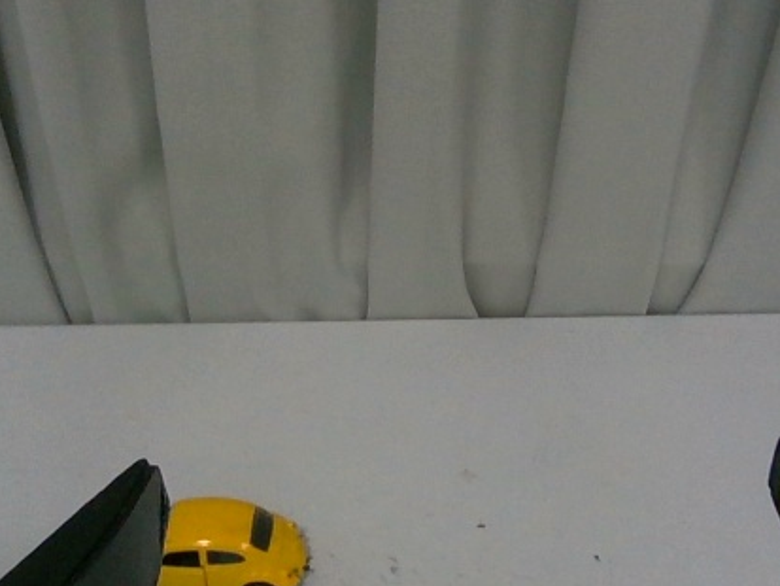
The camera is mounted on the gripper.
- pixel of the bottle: no bottle in this image
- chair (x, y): no chair in view
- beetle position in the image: <223, 549>
